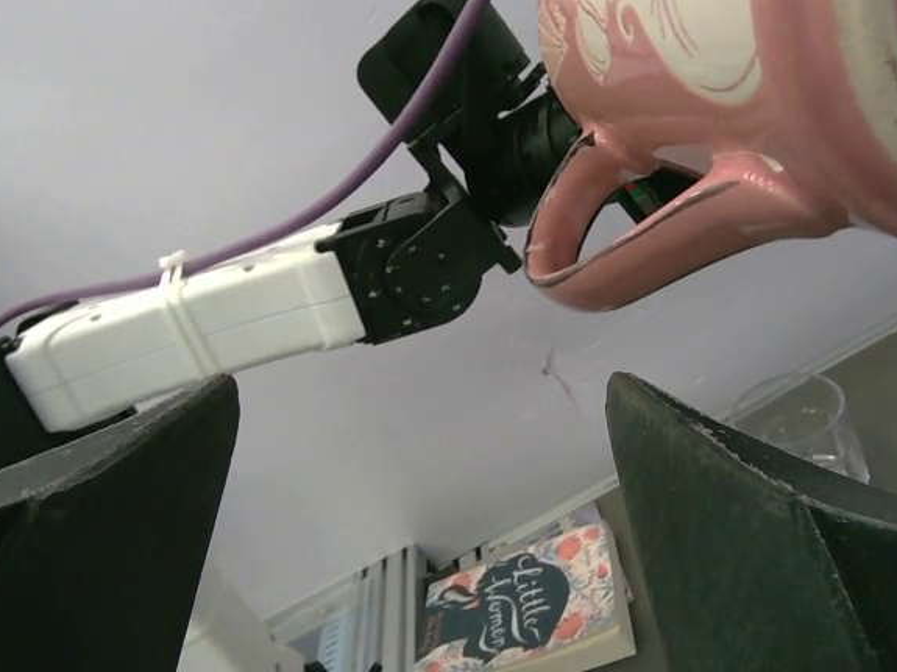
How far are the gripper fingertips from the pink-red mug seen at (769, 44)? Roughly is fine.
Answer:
Around 10 centimetres
